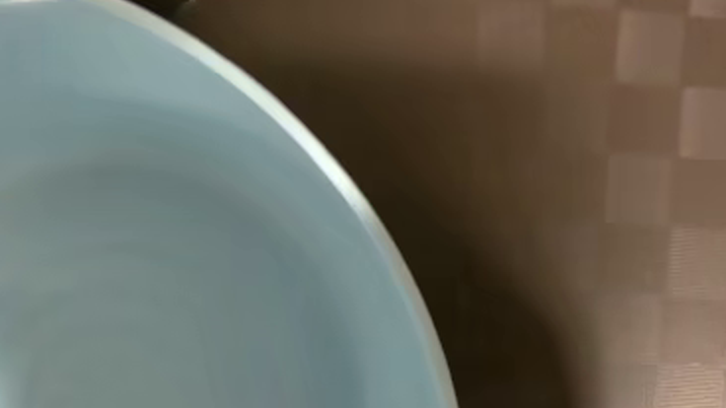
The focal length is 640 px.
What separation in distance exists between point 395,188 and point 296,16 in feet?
0.12

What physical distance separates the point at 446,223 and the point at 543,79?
0.03 metres

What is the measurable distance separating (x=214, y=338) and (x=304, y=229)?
0.03 meters

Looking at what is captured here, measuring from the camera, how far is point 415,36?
117mm

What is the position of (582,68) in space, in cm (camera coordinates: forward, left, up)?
(11.3, -3.9, 2.4)

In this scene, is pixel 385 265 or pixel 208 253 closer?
pixel 385 265

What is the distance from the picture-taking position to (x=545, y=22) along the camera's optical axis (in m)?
0.11

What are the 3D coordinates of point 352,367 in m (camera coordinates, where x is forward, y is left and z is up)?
(0.114, 0.002, -0.029)

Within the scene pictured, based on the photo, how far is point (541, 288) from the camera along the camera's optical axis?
111 millimetres

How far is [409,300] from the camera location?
6.5 centimetres

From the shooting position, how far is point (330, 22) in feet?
0.39

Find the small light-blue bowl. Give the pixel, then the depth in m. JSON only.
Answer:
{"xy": [79, 302], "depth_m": 0.122}

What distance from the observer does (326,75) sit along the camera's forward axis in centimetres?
11.8

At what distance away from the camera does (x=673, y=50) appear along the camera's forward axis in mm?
111

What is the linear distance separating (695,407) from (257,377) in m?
0.08

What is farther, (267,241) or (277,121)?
(267,241)

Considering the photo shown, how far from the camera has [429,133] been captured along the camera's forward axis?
0.379 feet
